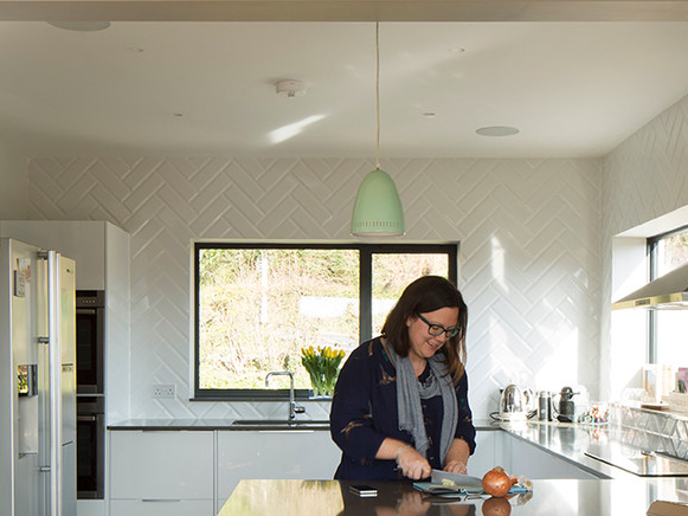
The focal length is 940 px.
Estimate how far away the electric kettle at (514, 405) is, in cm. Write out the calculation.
Edges: (512, 383), (512, 421)
Physical size ≈ 23.3 cm
Size in pixels = 421 − 383 = 38 px
Distance = focal length × physical size / size in pixels = 940 × 23.3 / 38 = 576.4 cm
